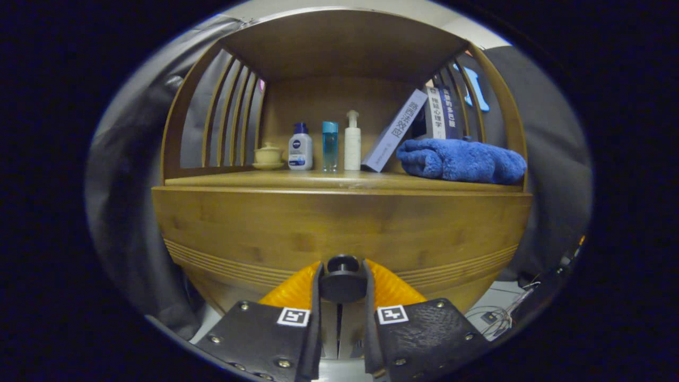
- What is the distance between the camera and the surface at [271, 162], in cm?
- 43.3 cm.
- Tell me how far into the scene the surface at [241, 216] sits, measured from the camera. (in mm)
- 165 mm.
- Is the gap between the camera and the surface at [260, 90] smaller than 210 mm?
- No.
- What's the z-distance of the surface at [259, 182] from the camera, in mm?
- 163 mm.
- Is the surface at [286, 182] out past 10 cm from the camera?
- Yes.
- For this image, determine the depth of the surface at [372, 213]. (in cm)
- 16.5 cm.
